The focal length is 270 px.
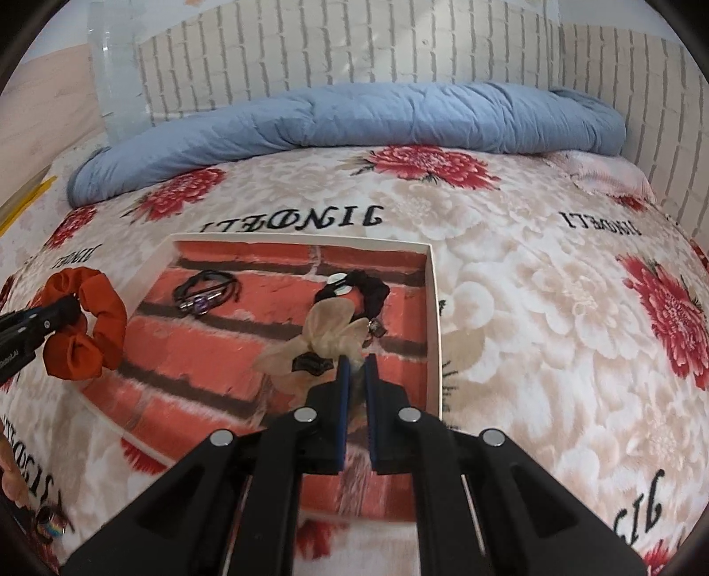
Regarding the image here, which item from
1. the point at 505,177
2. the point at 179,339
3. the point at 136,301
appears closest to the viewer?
the point at 179,339

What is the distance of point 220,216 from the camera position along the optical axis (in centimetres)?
39.6

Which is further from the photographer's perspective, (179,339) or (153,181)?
(153,181)

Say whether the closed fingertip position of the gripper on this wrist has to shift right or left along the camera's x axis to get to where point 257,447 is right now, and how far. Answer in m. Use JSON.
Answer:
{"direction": "left", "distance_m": 0.029}

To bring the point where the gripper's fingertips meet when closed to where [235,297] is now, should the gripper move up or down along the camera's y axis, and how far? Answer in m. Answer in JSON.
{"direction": "up", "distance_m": 0.030}

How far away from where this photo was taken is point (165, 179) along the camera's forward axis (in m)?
0.604

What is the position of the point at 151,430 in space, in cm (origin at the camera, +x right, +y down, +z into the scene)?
(-16.9, 11.6, 15.6)

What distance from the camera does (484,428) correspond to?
164 mm

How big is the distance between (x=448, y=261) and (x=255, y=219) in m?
0.275

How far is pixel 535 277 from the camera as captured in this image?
0.257m

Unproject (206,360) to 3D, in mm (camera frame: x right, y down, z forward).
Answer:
(-131, 61, 208)

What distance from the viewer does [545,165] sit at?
0.560 meters

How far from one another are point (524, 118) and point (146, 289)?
873mm

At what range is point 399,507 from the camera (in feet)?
0.425

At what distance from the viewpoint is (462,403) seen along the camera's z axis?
181mm

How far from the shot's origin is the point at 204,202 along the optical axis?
444 mm

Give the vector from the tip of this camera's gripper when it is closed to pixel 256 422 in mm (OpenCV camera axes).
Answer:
(-73, 59, 44)

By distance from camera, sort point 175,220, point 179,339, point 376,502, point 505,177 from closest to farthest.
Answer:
point 376,502 → point 179,339 → point 175,220 → point 505,177

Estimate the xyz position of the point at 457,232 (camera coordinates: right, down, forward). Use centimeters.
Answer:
(12.7, -7.3, 31.9)

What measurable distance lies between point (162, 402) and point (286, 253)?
0.664ft

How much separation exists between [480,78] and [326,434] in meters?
1.254

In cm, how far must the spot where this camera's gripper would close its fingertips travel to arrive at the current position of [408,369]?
8.8

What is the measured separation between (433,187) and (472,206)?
75mm

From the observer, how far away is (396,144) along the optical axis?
600 mm

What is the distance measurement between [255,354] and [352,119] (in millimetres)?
585

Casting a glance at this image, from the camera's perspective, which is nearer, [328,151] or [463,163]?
[463,163]

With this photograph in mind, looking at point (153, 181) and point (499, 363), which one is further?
point (153, 181)
